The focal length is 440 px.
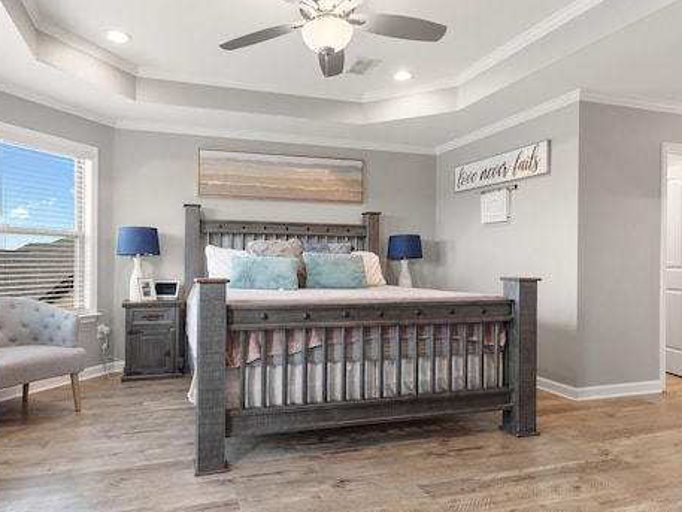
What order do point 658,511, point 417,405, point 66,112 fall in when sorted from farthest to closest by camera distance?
point 66,112, point 417,405, point 658,511

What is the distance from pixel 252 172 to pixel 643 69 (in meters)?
3.26

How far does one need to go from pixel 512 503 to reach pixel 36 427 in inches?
110

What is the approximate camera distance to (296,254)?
4051 mm

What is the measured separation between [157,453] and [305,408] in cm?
89

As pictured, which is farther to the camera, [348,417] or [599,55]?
[599,55]

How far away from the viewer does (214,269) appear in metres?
3.91

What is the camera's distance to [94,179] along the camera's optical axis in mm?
3936

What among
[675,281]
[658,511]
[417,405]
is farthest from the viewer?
[675,281]

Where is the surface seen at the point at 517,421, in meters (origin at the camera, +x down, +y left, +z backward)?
(1.03, -1.07, -2.80)

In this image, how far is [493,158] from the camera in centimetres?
456

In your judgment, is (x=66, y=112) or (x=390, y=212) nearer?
(x=66, y=112)

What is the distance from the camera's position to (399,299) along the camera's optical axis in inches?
101

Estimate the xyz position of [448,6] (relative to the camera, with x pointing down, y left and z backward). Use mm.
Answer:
(-1571, -657, -2969)

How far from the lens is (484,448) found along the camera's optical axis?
2597 millimetres

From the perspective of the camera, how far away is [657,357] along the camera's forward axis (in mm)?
3997

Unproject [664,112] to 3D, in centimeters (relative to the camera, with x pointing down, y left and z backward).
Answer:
(-118, -267, -409)

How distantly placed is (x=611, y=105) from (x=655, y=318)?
71.1 inches

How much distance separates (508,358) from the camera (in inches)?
113

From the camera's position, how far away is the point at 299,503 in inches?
73.7

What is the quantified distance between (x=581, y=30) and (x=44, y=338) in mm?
4236

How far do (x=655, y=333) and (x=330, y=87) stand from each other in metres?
3.53

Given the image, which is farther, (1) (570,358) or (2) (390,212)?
(2) (390,212)
